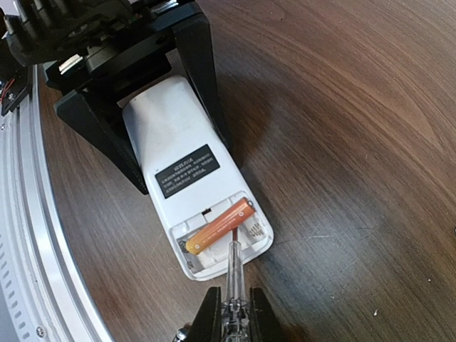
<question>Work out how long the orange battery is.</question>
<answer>43 millimetres</answer>
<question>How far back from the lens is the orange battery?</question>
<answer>124 millimetres</answer>
